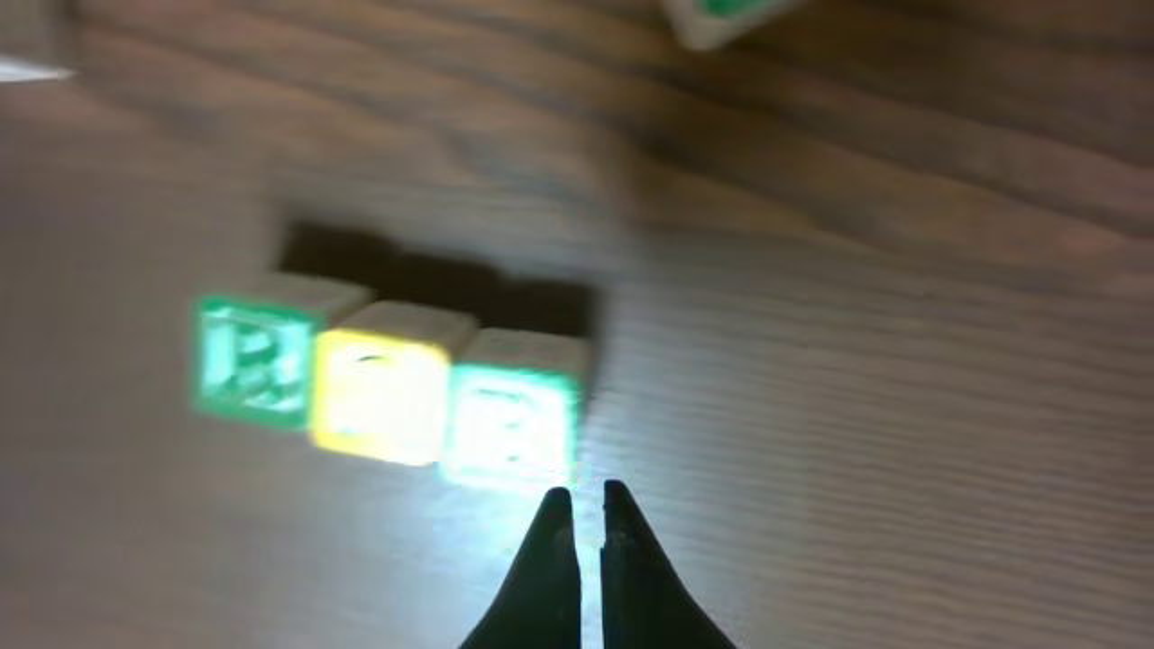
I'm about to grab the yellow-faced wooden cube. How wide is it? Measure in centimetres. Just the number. 3.1
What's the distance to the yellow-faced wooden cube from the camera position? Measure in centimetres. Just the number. 13.2
